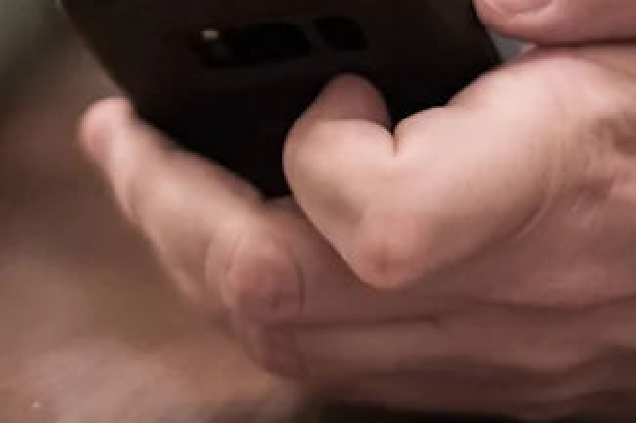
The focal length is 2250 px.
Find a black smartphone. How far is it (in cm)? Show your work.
Pixel: (272, 26)
Edges: (81, 34), (476, 18)
Size in pixels = sqrt((476 - 81)^2 + (34 - 18)^2) = 395 px
Actual size ≈ 7.0 cm
Depth = focal length * actual size / size in pixels = 2250 * 7.0 / 395 = 39.9 cm
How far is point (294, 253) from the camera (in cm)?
41.1
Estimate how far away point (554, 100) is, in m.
0.399
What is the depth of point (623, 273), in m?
0.415
